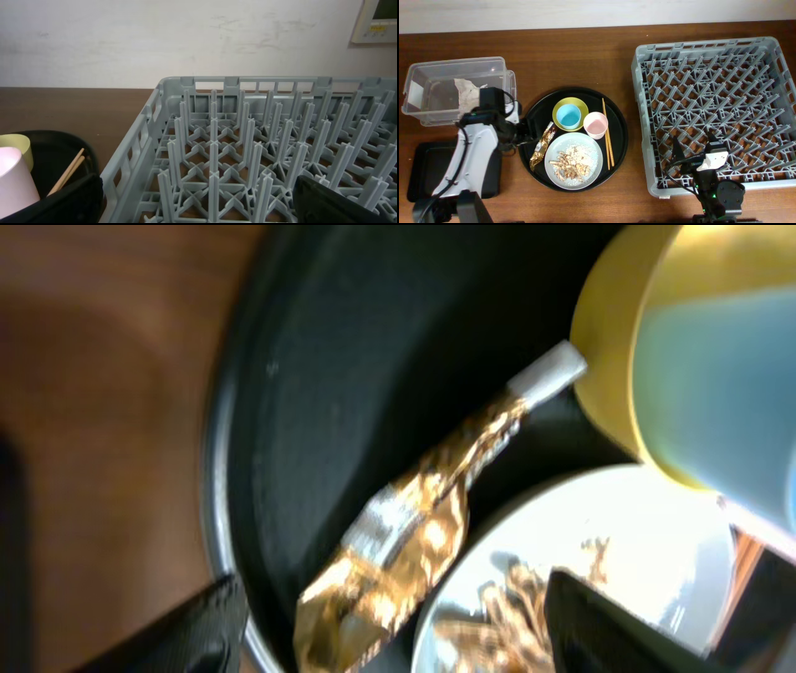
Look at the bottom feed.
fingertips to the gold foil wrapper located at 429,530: 2 inches
